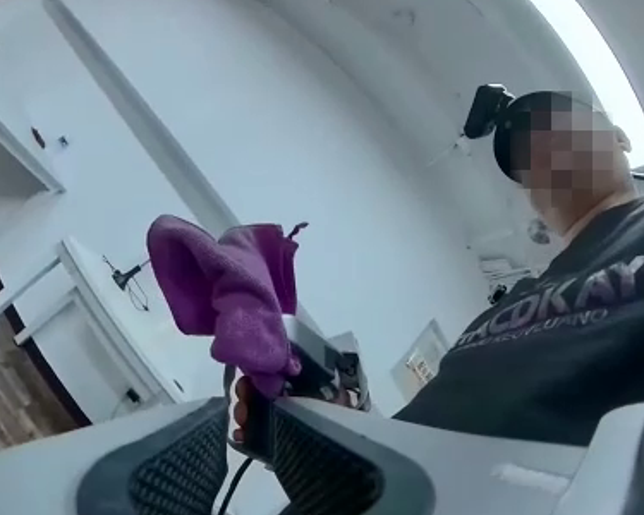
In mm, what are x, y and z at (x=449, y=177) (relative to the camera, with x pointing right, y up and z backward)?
(1013, 620, -2038)

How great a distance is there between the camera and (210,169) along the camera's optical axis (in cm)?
134.8

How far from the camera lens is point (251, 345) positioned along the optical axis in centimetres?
14.0

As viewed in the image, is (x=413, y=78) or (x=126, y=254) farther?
(x=413, y=78)

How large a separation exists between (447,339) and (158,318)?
197.2cm

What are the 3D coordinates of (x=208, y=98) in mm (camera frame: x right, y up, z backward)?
(-671, 1052, -1436)

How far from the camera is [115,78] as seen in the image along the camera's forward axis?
4.108 ft

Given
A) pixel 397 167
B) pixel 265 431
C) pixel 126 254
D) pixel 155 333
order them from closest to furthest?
1. pixel 265 431
2. pixel 155 333
3. pixel 126 254
4. pixel 397 167

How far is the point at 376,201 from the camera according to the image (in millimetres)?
1843

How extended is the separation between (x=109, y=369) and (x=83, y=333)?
243 mm

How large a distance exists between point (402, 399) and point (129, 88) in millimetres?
2753

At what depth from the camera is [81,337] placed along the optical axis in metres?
0.931

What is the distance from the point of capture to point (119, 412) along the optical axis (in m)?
0.936

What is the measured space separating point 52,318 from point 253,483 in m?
1.541

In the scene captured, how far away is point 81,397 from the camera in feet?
2.823

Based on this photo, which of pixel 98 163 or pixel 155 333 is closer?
pixel 155 333

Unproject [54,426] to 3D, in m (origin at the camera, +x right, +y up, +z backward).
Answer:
(-1.205, -0.819, -0.649)

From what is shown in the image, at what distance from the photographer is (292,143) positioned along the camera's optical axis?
163.6 centimetres

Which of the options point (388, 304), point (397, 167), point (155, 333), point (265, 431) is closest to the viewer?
point (265, 431)

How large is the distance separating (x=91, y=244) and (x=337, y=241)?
57.20 inches

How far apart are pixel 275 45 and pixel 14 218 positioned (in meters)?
2.276

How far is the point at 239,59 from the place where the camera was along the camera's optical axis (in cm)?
161.1
